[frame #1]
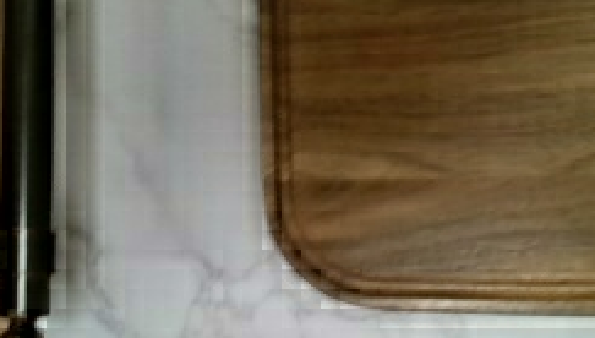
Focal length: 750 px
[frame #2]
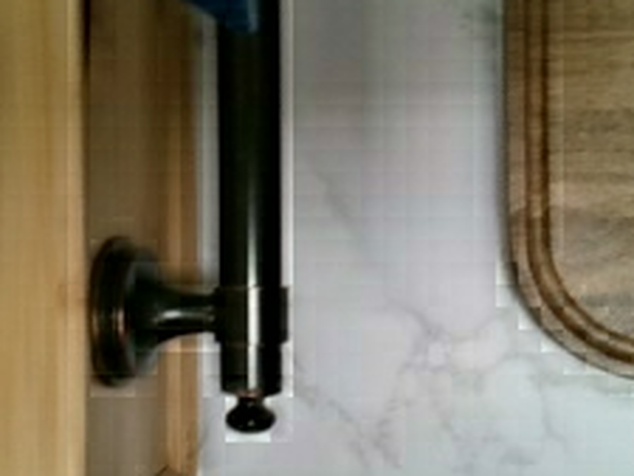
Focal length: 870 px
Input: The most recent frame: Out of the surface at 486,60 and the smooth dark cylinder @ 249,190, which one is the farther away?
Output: The surface at 486,60.
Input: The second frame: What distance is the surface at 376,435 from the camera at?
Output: 36.8 centimeters.
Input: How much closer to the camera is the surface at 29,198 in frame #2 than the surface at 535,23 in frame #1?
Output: 11.9 centimeters.
